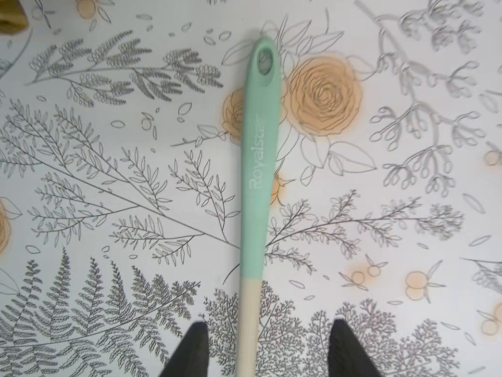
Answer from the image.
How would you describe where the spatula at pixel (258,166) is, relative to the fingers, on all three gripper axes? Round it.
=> left 0 centimeters, up 1 centimeter and forward 8 centimeters
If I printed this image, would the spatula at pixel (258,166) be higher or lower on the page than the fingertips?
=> higher
